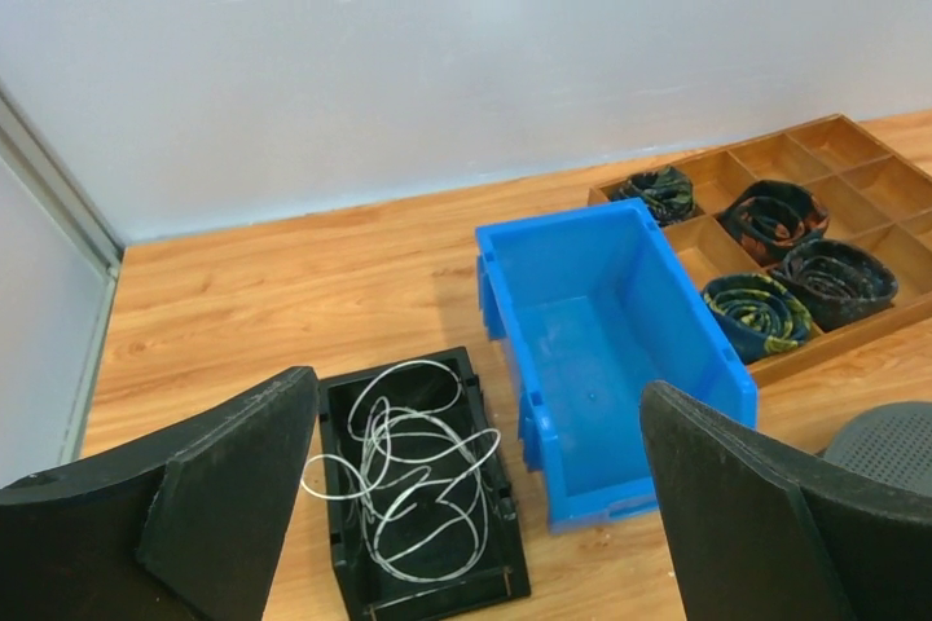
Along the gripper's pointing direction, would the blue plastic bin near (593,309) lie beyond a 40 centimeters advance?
no
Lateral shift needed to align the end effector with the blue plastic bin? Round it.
11 centimeters right
